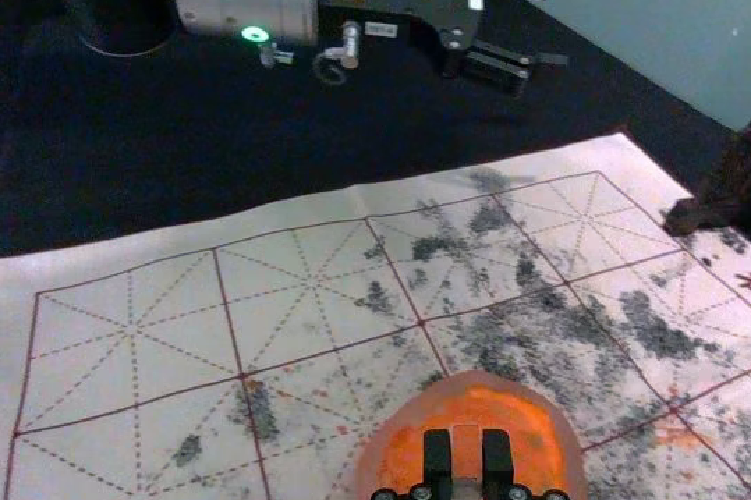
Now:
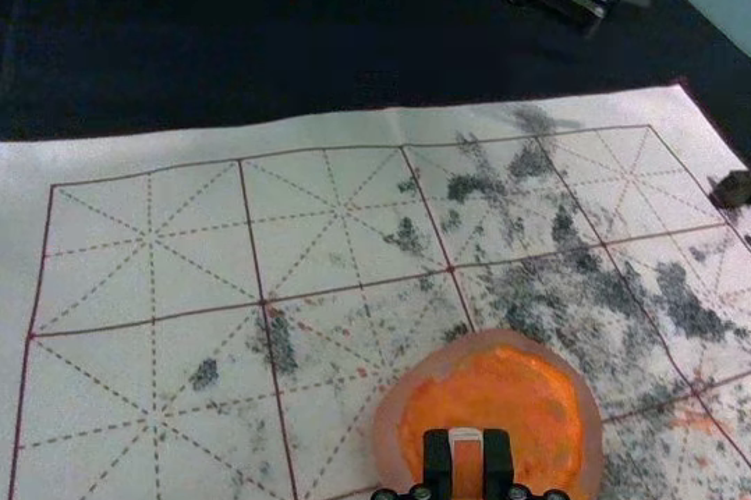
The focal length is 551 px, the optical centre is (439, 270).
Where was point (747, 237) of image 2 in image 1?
[704, 259]
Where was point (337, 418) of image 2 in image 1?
[321, 477]
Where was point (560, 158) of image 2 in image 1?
[517, 210]
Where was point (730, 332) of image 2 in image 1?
[700, 348]
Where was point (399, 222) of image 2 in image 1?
[368, 286]
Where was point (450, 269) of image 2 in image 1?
[421, 323]
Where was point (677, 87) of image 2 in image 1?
[619, 134]
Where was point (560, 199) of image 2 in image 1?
[521, 247]
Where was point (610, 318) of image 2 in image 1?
[581, 349]
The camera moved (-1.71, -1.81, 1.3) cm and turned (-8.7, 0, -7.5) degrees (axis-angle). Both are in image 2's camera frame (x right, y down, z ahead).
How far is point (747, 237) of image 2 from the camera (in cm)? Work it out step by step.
Match in image 1: (704, 259)
Lens distortion: small
Corrected for the turn = (704, 259) rotated by (8.7, 0, 7.5) degrees = (711, 210)
Parallax in x = 711 - 747 = -36 px
Pixels from centre = 711 - 439 = 272 px
Depth = (focal length * move right - pixels from centre * move ahead) / parallax = (551 * (-1.71) - 272 * 1.3) / (-36) = (-942.21 - 353.6) / (-36) = -1295.81 / (-36) = 36.0 cm
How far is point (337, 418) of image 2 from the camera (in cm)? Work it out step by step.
Match in image 1: (321, 477)
Lens distortion: small
Corrected for the turn = (321, 477) rotated by (8.7, 0, 7.5) degrees = (306, 370)
Parallax in y = 370 - 418 = -48 px
Pixels from centre = 370 - 270 = 100 px
Depth = (focal length * move down - pixels from centre * move ahead) / parallax = (551 * (-1.81) - 100 * 1.3) / (-48) = (-997.31 - 130) / (-48) = -1127.31 / (-48) = 23.5 cm
